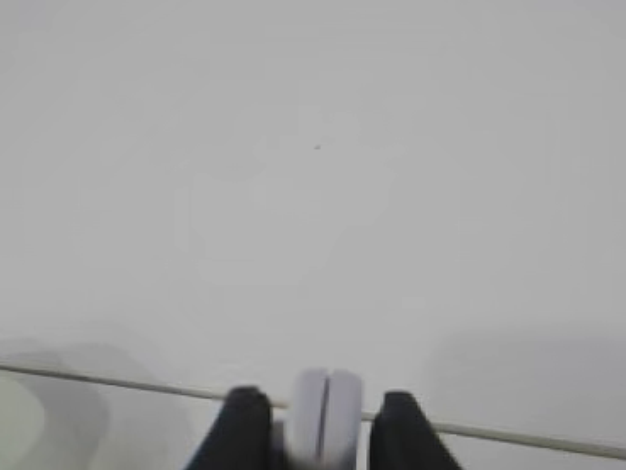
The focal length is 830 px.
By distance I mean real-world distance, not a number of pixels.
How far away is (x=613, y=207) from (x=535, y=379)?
0.097 m

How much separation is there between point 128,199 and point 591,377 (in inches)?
12.61

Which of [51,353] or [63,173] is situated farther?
[63,173]

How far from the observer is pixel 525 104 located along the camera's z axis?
45.3cm

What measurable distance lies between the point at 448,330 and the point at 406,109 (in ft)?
0.557

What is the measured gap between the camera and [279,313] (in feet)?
1.361

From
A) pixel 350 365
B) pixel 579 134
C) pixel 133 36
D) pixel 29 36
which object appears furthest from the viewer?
pixel 29 36

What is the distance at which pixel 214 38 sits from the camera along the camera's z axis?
0.643 metres

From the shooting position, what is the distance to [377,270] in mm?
409

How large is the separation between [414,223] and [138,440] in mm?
171

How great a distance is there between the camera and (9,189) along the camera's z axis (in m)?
0.602

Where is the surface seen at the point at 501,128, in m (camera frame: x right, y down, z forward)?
(0.101, -0.058, 0.447)

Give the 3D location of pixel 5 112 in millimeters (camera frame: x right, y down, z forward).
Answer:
(-252, -100, 692)

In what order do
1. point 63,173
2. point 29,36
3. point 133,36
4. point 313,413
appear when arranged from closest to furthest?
point 313,413 < point 63,173 < point 133,36 < point 29,36

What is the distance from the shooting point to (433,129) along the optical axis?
46.8 cm

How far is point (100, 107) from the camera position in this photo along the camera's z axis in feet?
2.083

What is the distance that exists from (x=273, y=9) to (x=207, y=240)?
241mm

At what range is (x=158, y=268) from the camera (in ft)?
1.560

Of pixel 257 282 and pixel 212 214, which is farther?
pixel 212 214

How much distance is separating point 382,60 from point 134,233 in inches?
7.53

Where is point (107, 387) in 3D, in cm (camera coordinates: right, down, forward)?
(-10.4, 7.8, 42.6)

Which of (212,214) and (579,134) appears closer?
(579,134)

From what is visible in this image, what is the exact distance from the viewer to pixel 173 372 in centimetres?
41.4
